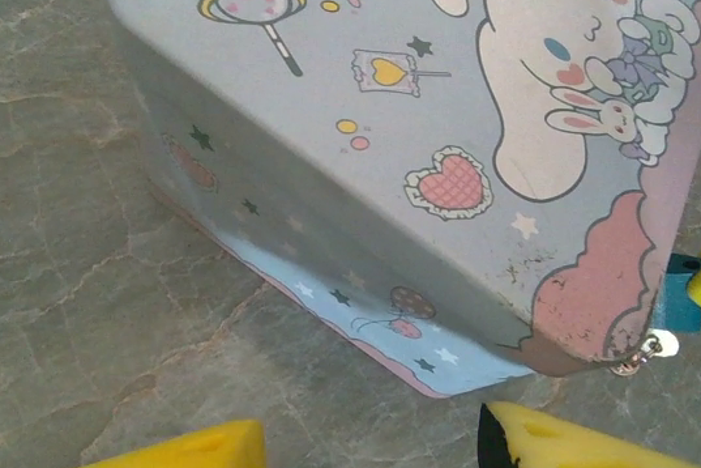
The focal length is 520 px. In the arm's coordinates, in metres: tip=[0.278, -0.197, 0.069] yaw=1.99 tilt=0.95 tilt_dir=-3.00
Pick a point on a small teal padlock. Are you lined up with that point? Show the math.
Small teal padlock: pixel (676, 314)
Spot straight below the gripper: (302, 450)
Gap right in the picture ≈ 0.110 m
Gap up in the picture ≈ 0.038 m
Picture right, in the arm's axes = (cos(yaw), sin(yaw)) = (cos(1.99), sin(1.99)) = (-0.407, 0.913)
Picture up, in the arm's axes = (-sin(yaw), cos(yaw)) = (-0.913, -0.407)
Move = gap right × picture right + gap up × picture up = 0.110 × (-0.407, 0.913) + 0.038 × (-0.913, -0.407) = (-0.079, 0.085) m
New position = tip + move = (0.278, -0.197) + (-0.079, 0.085) = (0.199, -0.112) m
Length of the move = √((-0.079)² + 0.085²) = 0.116 m
Lined up (within 0.02 m)? 0.116 ≥ 0.02, so no
